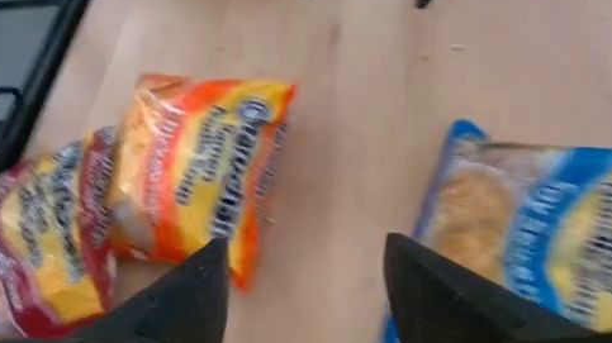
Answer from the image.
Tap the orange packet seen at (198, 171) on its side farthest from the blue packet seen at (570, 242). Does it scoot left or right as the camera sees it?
right

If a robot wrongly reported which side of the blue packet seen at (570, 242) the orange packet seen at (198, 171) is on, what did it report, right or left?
right

